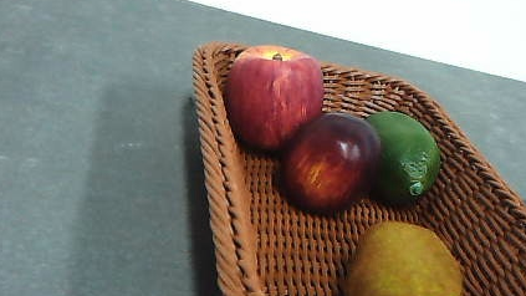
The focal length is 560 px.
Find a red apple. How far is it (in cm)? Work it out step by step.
Location: (275, 83)
Opposite edges: (265, 148), (283, 48)
Apparent span = sqrt((283 - 265)^2 + (148 - 48)^2) = 102 px
Physical span: about 7.0 cm
Depth = focal length * physical span / apparent span = 560 * 7.0 / 102 = 38.4 cm
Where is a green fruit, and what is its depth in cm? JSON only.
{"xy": [410, 153], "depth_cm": 36.9}
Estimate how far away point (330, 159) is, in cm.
33.2
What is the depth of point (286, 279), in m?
0.300
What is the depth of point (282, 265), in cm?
30.7
